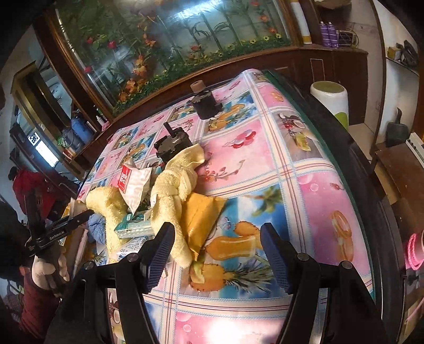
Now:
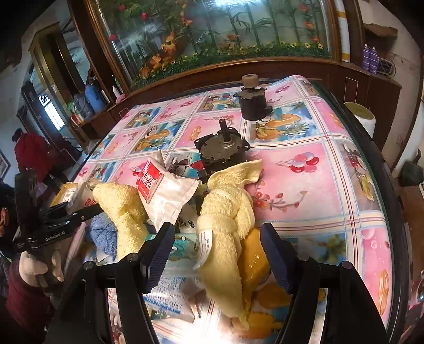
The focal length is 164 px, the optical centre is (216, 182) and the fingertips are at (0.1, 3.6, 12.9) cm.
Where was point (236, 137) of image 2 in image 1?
[182, 133]
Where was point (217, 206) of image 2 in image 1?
[161, 179]
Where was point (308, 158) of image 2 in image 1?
[247, 134]
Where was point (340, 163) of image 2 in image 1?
[274, 129]
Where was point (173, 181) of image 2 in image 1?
[137, 172]
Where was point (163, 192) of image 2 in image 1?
[132, 182]
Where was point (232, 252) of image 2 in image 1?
[170, 206]
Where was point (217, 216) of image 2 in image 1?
[161, 185]
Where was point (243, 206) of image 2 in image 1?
[181, 177]
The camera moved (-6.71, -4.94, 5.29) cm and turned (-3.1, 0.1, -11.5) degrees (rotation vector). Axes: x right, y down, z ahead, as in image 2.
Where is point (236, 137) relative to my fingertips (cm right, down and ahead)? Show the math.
Match in image 1: (182, 133)
Lens distortion: too large to triangulate
Estimated depth ≈ 21.0 cm
Right of the camera ≈ 2.7 cm
Down from the camera ≈ -6.0 cm
From the fingertips = (right, down, depth) - fingertips = (2.7, -6.0, 21.0) - (0.1, 3.6, 12.9) = (2.6, -9.6, 8.1) cm
Between the fingers? no
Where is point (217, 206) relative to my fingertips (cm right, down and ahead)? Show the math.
Match in image 1: (161, 179)
Lens distortion: small
Without the rotation = (161, 179) rotated by (3.1, -0.1, 11.5) degrees = (163, 159)
Disparity in x = 163 - 217 = -54 px
Pixels from centre = 163 - 216 = -53 px
Depth = (focal length * move right - pixels from centre * move ahead) / disparity = (164 * (-6.71) - (-53) * 5.29) / (-54) = (-1100.44 - (-280.37)) / (-54) = -820.07 / (-54) = 15.2 cm
Right of the camera = (x - centre x) * depth / focal length = (217 - 216) * 15.2 / 164 = 0.1 cm
Down from the camera = (y - centre y) * depth / focal length = (206 - 182) * 15.2 / 164 = 2.2 cm
From the fingertips = (right, down, depth) - fingertips = (0.1, 2.2, 15.2) - (0.1, 3.6, 12.9) = (0.0, -1.4, 2.3) cm
Between the fingers? no
